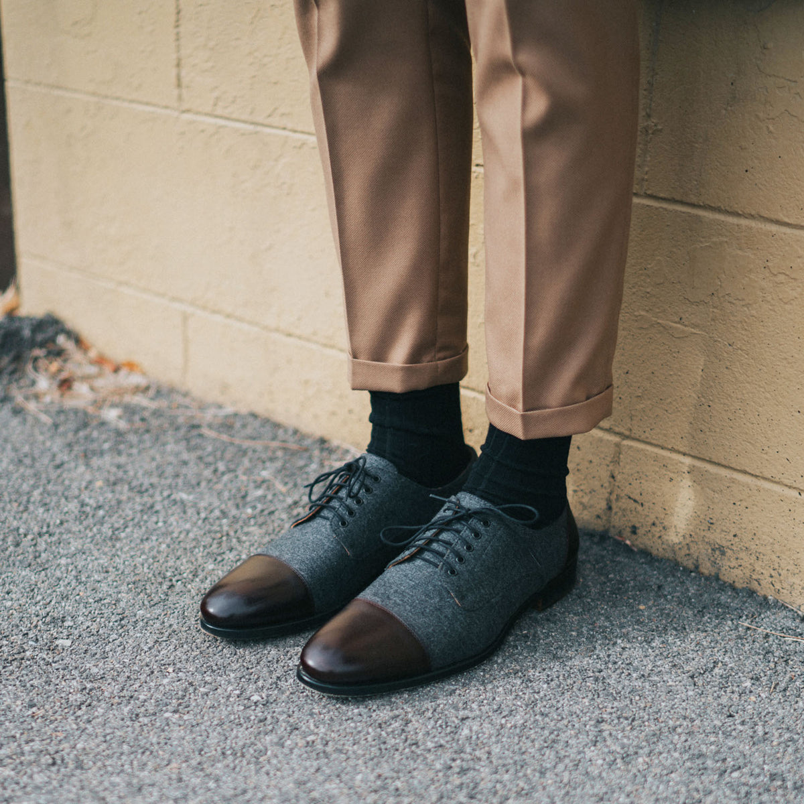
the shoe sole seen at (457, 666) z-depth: 112.8cm
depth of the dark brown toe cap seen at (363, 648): 108.6cm
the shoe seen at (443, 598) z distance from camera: 112.5cm
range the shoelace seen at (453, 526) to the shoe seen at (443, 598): 7.0cm
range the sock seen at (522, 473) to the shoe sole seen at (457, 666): 17.4cm
